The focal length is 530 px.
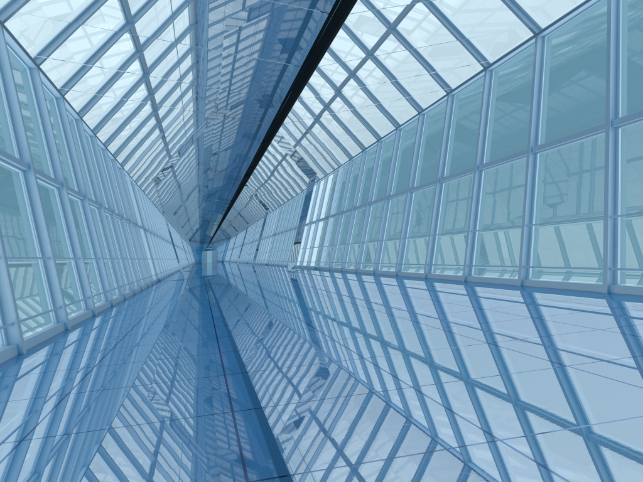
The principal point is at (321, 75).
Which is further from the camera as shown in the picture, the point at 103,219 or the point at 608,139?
the point at 103,219

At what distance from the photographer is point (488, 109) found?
11.9 metres

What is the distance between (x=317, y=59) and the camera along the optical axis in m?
8.55

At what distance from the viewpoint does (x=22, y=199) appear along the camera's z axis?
21631mm

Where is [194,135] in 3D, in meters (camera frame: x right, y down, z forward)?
(-3.34, 1.58, 14.05)

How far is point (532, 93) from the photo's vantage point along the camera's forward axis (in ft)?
32.6

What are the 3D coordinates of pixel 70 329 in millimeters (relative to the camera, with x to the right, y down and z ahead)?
(-3373, 3413, 7130)

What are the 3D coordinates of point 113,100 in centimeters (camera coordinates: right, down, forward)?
(-460, 55, 1174)

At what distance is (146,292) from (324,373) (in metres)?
12.9

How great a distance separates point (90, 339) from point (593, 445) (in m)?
5.67

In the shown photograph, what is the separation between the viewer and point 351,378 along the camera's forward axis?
3.34 meters

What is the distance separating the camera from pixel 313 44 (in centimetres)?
790

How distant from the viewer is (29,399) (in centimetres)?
340

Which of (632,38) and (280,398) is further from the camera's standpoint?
(632,38)

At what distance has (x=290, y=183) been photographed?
26.7m

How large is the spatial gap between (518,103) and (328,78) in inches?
1451

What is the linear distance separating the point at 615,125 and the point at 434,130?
101ft

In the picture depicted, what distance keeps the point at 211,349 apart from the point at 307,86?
5265 millimetres

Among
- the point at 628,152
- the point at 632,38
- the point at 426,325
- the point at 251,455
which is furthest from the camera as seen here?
the point at 632,38

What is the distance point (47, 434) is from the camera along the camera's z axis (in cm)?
265

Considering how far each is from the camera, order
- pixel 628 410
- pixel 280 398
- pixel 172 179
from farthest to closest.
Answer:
pixel 172 179
pixel 280 398
pixel 628 410

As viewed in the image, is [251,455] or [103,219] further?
[103,219]

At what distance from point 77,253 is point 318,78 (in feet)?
17.0
